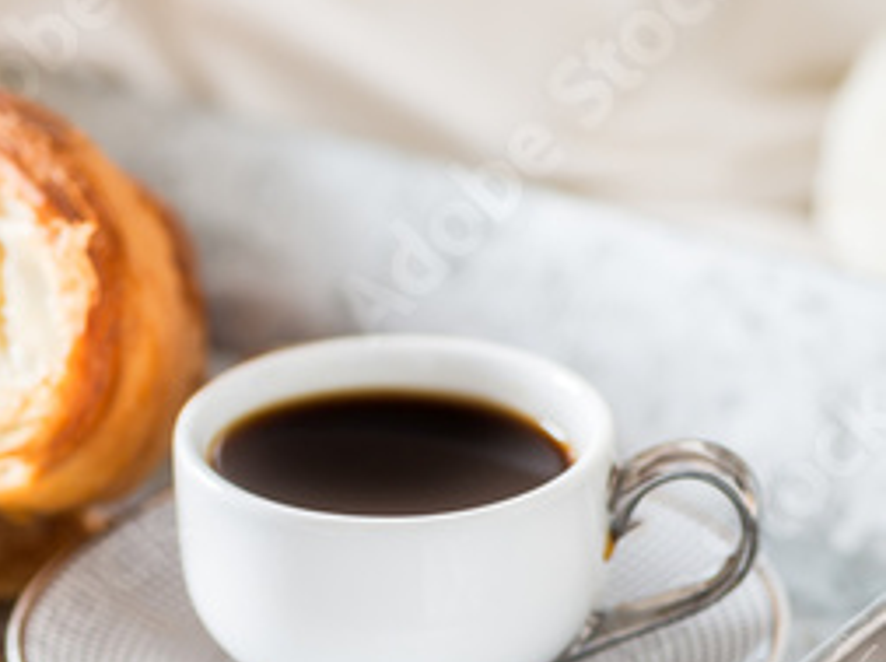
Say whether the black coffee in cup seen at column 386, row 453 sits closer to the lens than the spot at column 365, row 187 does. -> Yes
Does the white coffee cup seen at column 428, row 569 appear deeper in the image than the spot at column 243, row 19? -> No
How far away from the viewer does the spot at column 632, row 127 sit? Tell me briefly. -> 0.718 m or so.
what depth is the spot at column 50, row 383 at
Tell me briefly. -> Estimated at 0.550 m.
